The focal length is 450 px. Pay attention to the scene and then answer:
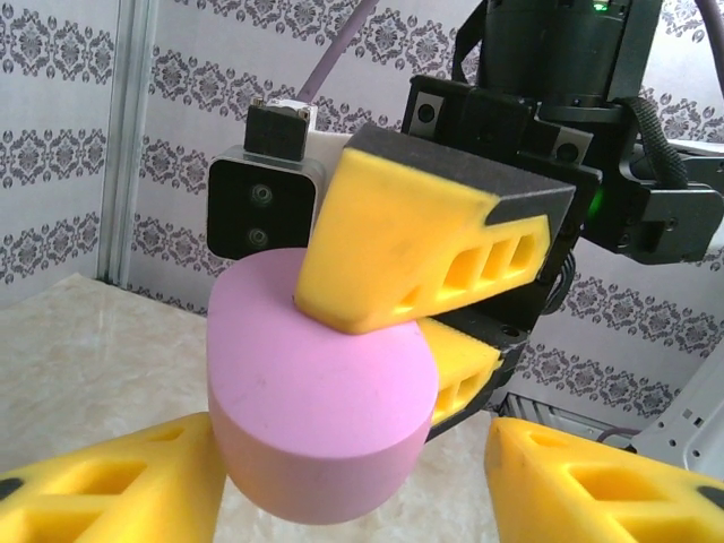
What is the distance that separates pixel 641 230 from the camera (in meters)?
0.206

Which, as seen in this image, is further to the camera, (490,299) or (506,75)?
(506,75)

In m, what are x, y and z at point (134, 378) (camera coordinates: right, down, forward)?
(-0.272, 0.127, 0.546)

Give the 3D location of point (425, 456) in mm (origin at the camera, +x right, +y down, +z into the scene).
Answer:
(91, 231, 566)

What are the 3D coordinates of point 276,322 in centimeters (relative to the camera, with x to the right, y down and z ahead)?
(-1.4, 0.9, 8.2)

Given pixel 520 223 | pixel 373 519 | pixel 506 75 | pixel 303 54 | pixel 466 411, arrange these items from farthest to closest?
pixel 303 54 → pixel 373 519 → pixel 506 75 → pixel 466 411 → pixel 520 223

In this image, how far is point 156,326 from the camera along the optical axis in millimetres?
658

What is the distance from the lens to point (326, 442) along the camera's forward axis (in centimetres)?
6.5

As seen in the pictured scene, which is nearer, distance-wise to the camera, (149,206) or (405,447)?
(405,447)

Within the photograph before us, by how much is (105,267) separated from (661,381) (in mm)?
958

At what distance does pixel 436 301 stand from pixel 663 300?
2.462 feet

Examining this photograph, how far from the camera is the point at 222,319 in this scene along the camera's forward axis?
0.268ft

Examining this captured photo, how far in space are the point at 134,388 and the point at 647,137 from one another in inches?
21.80

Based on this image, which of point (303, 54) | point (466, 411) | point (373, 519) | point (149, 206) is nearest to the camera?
point (466, 411)

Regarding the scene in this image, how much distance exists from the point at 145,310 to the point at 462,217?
69.9 centimetres

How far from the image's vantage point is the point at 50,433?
1.445 feet

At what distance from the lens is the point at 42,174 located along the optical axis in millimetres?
588

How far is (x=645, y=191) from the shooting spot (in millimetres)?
195

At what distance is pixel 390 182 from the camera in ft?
0.281

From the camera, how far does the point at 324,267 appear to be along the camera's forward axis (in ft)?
0.275

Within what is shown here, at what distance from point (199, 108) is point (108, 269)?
1.072 ft

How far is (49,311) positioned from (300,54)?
507mm

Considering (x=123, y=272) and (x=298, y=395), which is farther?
(x=123, y=272)
